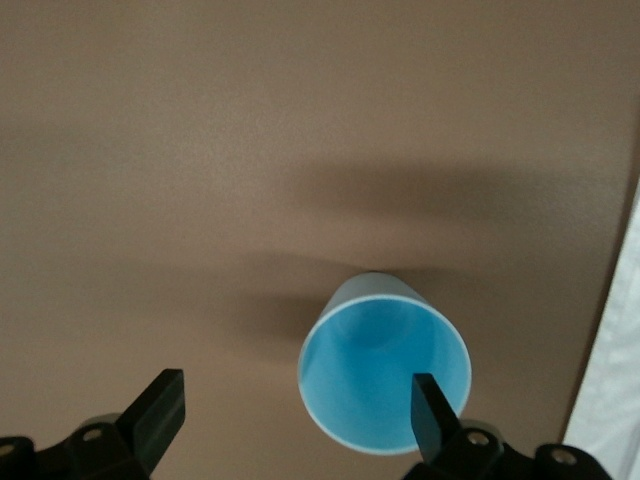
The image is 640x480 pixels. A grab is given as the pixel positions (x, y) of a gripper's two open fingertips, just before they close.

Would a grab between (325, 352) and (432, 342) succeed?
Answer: No

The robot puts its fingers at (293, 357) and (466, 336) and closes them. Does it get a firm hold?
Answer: Yes

